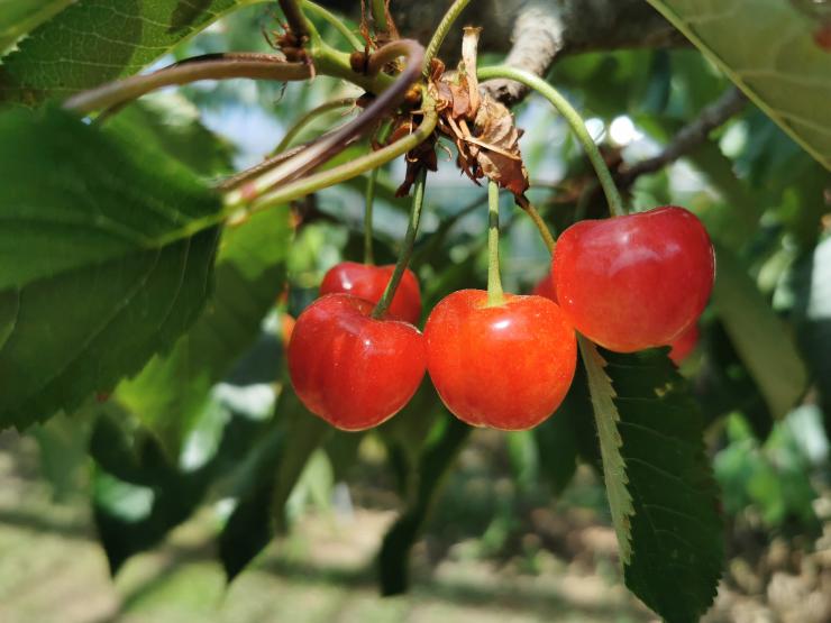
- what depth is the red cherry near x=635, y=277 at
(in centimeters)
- I'd say 17.3 centimeters.
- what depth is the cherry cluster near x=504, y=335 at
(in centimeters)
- I'd say 17.9 centimeters.
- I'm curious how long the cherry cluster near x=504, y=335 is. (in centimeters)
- 6.3 centimeters or so.
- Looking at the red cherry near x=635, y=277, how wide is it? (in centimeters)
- 2.3 centimeters wide.
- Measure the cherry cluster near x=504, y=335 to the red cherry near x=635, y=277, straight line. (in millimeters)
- ~20 millimeters
